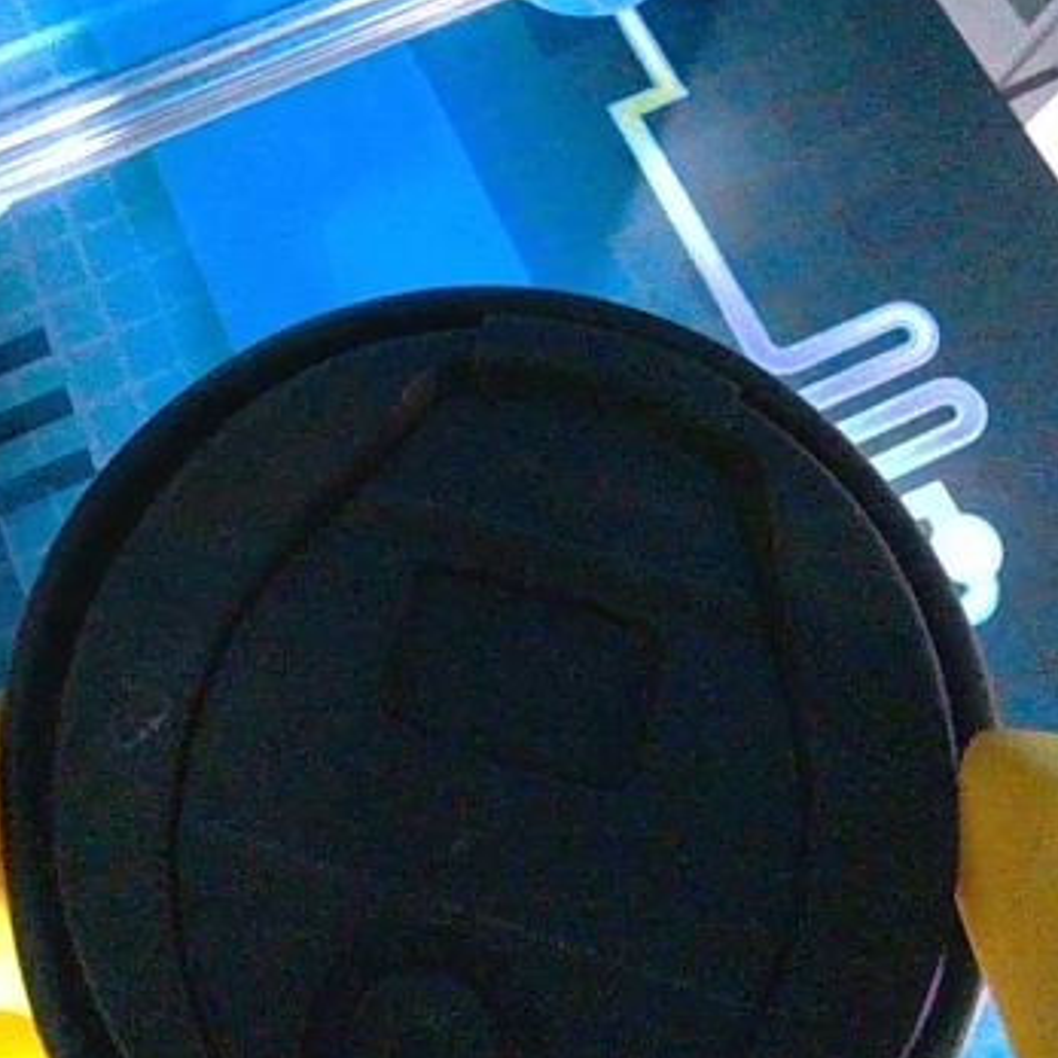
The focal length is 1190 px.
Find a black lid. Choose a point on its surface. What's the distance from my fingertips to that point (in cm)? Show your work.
Where the fingertips would meet: at (369, 791), depth ≈ 9.3 cm
Black lid: at (486, 714), depth ≈ 9.2 cm
Ahead = object depth - fingertip depth = 9.2 - 9.3 = -0.1 cm
Right of the fingertips ≈ 0.9 cm
Down from the fingertips ≈ -0.6 cm
Distance = √(ahead² + right² + down²) = √((-0.1)² + 0.9² + (-0.6)²) = 1.1 cm
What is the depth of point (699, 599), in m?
0.095
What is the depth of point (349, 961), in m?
0.093
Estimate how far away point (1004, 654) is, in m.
0.660
